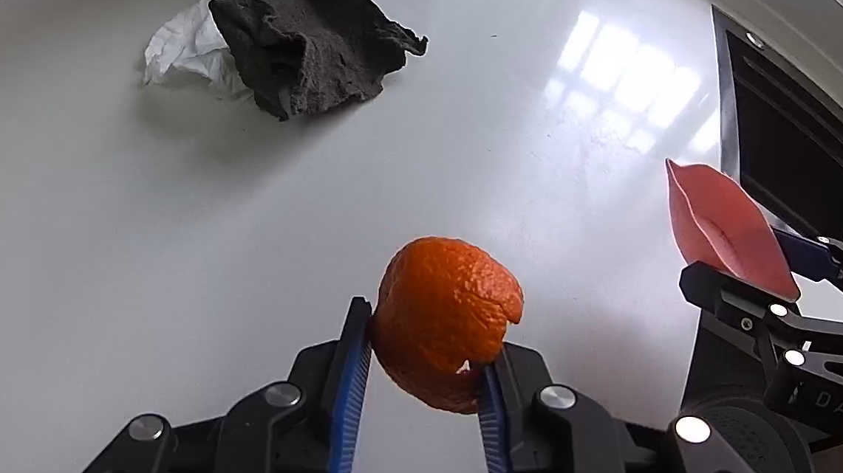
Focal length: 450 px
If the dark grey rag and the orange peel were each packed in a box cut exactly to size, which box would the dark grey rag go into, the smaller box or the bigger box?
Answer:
the bigger box
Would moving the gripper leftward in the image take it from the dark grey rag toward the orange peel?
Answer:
no
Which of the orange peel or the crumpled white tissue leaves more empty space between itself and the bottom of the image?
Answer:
the crumpled white tissue
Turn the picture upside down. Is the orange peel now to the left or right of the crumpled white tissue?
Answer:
left
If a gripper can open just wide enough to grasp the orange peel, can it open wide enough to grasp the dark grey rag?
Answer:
no
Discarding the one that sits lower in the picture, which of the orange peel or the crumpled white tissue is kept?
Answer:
the crumpled white tissue
